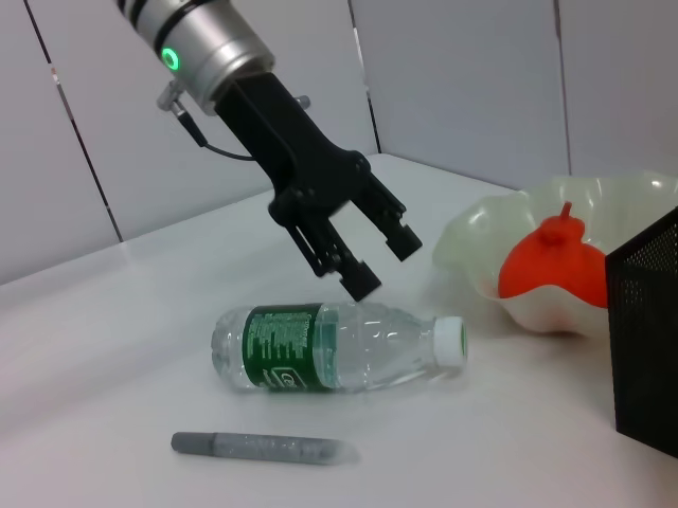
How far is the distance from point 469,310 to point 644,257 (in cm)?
18.6

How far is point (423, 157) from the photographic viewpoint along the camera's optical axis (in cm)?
88.1

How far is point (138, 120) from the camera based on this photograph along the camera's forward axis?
83.8 cm

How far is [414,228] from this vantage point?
68.7 centimetres

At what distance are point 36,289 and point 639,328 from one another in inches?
26.44

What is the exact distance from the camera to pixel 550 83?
2.024ft

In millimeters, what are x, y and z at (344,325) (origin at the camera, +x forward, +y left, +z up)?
(432, 1, -47)

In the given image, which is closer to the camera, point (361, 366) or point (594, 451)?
point (594, 451)

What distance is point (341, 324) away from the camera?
433 millimetres

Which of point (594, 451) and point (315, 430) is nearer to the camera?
point (594, 451)

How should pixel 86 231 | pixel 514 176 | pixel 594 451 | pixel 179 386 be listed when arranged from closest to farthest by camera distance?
pixel 594 451, pixel 179 386, pixel 514 176, pixel 86 231

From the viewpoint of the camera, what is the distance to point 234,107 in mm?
384

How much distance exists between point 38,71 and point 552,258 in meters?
0.65

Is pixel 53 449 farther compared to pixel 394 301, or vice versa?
pixel 394 301

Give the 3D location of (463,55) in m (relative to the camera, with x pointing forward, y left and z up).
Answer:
(0.718, -0.130, 0.223)

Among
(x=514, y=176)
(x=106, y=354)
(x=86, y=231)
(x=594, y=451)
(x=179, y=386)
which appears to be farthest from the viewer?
(x=86, y=231)

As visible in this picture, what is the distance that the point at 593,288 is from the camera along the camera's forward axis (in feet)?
1.42

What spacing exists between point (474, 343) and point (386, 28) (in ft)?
1.71

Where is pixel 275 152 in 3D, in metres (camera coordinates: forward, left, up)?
(0.380, 0.042, 0.061)

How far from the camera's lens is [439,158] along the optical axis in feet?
2.77

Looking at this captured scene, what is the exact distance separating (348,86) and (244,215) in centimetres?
25.2

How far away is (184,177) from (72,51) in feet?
0.67

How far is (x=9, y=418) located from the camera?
51.1 centimetres
